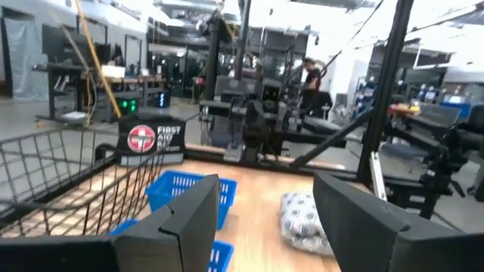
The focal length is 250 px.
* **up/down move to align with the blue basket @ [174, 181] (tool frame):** Down by 20.2 centimetres.
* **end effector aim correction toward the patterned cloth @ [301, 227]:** Right by 8.1 centimetres, down by 21.3 centimetres.
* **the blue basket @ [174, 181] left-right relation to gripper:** Left.
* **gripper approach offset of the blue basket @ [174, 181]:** 34.9 centimetres.
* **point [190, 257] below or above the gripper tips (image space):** Below.
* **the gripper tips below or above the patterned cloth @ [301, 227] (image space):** Above.
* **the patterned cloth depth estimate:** 39.2 centimetres.
